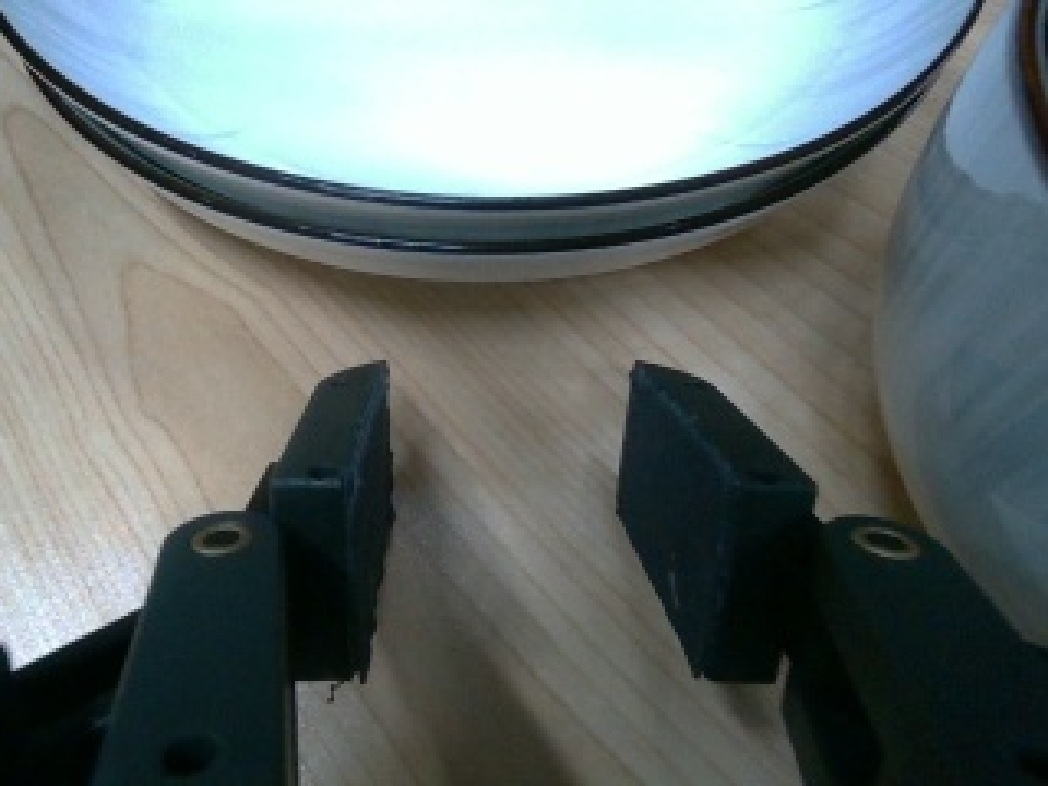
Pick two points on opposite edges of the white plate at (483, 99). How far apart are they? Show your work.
True size ≈ 11.0 cm
Opposite edges: (83, 104), (885, 104)
Size in the image = 885 - 83 = 802 px
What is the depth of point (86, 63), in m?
0.121
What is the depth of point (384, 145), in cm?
13.6
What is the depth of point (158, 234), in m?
0.139
